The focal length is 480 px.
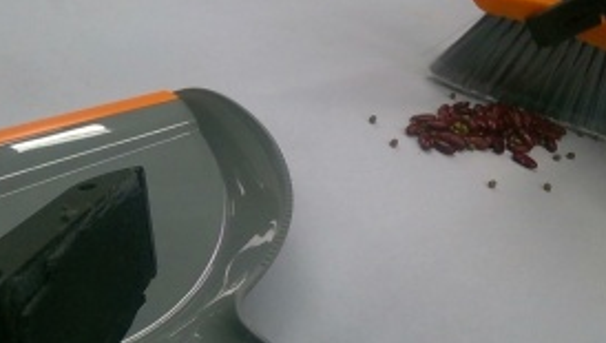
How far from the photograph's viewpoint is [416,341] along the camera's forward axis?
0.180 m

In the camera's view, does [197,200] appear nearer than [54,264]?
No

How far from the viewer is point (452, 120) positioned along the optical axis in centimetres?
30.7

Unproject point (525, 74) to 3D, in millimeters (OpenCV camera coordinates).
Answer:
(168, -73, 349)

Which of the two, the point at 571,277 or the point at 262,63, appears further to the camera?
the point at 262,63

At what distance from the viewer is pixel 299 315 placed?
180 mm

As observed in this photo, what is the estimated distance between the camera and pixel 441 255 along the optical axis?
0.217 m

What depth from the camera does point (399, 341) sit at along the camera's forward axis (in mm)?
178

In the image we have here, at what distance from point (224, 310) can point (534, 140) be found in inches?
9.93

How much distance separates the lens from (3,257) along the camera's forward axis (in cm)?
6.0

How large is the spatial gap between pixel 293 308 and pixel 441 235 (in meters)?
0.087

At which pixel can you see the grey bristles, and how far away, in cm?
(534, 76), 34.8 cm

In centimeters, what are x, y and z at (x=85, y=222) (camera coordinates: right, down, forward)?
(-3.1, 0.7, 7.0)

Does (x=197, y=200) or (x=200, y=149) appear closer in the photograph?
(x=197, y=200)

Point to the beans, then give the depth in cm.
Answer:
(483, 127), 30.7 cm

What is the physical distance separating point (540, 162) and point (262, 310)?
21.2cm

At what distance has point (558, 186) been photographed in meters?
0.278

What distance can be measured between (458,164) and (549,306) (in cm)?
9.8

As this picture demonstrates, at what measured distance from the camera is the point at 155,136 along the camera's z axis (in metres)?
0.238
